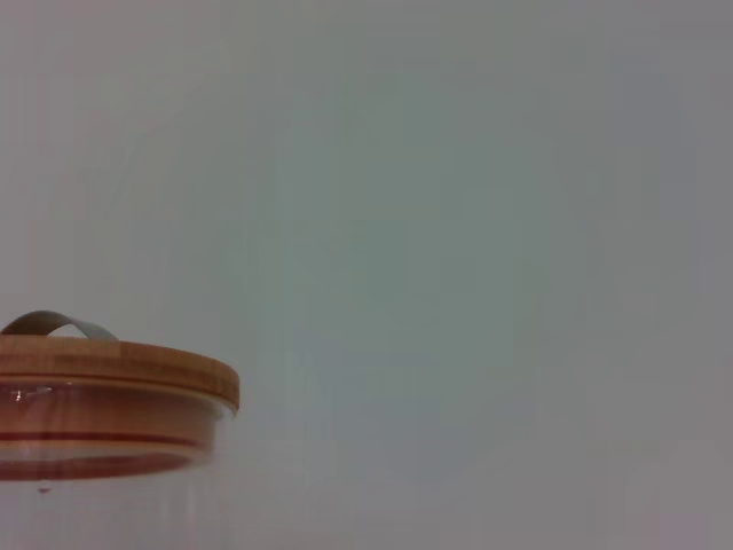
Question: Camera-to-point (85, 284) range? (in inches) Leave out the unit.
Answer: 17.5

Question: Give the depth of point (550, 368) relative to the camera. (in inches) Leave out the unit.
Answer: 15.5

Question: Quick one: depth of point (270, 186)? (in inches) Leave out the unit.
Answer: 17.7

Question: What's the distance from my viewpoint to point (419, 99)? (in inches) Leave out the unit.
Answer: 17.6

